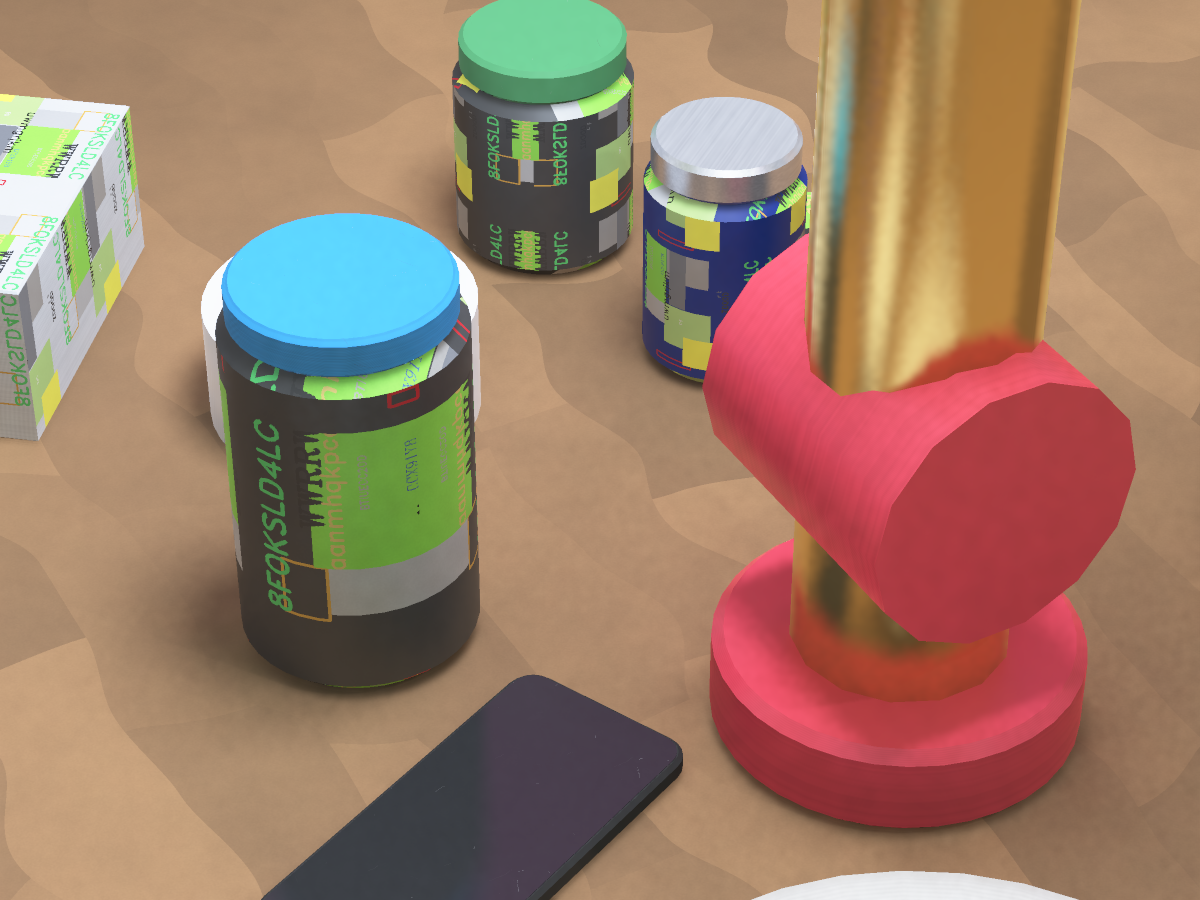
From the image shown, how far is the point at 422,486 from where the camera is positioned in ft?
3.301

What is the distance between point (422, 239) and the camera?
3.319 feet

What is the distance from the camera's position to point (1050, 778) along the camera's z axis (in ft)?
3.322

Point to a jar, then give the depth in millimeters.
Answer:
[543,134], 1213 millimeters

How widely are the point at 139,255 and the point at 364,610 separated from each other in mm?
301

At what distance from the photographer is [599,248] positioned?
4.118 ft

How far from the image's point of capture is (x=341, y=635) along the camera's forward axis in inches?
40.67

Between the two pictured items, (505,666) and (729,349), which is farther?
(505,666)

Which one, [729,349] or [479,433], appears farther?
[479,433]

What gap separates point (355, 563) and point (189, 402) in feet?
0.656

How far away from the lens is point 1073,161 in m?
1.331

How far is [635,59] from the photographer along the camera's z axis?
1402mm

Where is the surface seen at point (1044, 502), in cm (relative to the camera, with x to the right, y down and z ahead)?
(13.8, 1.6, 94.3)

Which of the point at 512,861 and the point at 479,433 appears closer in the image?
the point at 512,861

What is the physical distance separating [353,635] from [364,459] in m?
0.075

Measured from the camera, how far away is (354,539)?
39.69 inches

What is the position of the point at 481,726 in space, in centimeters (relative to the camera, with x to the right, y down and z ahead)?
(-4.0, 9.3, 102.7)

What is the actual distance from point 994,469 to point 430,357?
0.619ft
